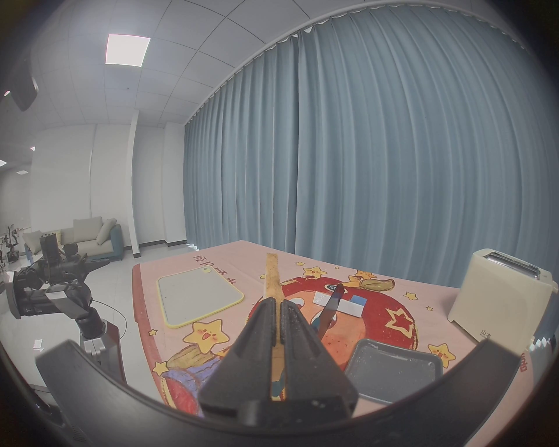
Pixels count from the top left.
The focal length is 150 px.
Checking: how far is the point at (197, 210) from my camera right now? The distance from the camera to the point at (197, 210) comes out to 260.3cm.
Checking: how far is the point at (190, 188) from my camera right now? The distance from the camera to the point at (190, 188) comes out to 277.1cm.
Checking: how far is the point at (403, 121) from my camera right now? The distance from the camera to the point at (403, 121) comes out to 64.4cm.
Checking: how far is the point at (290, 114) from my camera right now? The distance from the camera to the point at (290, 114) comes out to 111.3cm.
Checking: how far is the point at (199, 231) from my camera right now? The distance from the camera to the point at (199, 231) comes out to 264.1cm.
